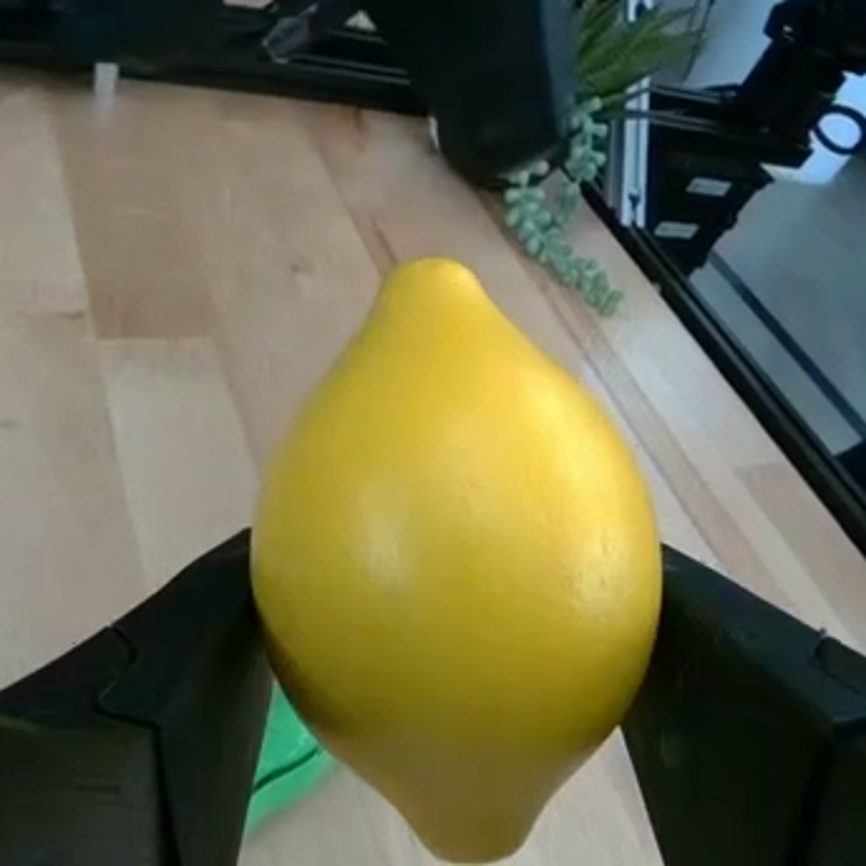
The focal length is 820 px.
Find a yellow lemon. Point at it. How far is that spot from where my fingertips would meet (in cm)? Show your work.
Where the fingertips would meet: pixel (440, 563), depth ≈ 11.0 cm
Yellow lemon: pixel (454, 547), depth ≈ 7.4 cm
Ahead = object depth − fingertip depth = 7.4 − 11.0 = -3.6 cm
Right of the fingertips ≈ -0.2 cm
Down from the fingertips ≈ -0.8 cm
Straight-line distance = √(ahead² + right² + down²) = √((-3.6)² + (-0.2)² + (-0.8)²) = 3.7 cm
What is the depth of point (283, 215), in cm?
41.1
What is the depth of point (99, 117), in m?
0.415
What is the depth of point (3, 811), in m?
0.038
